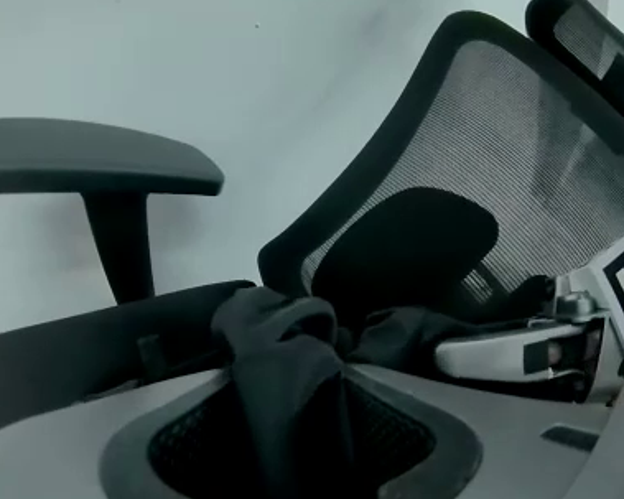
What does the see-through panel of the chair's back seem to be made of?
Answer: Woven mesh
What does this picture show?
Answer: It shows a close, tilted view of a dark office chair against a pale wall, with dark cloth and parts of a light-coloured device in the foreground.
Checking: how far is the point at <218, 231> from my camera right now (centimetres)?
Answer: 39.9
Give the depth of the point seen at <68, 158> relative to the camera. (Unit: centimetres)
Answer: 11.5
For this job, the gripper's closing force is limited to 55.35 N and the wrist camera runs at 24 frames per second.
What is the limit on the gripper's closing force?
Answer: The gripper's closing force is limited to 55.35 N.
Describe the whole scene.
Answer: A black office chair appears at a slant in front of a plain, pale wall. Dark, crumpled fabric lies across the middle, over a pale surface with a dark, mesh-like opening. Light-coloured mechanical parts come in from the right, and the whole image has a dim, greenish-grey tint.
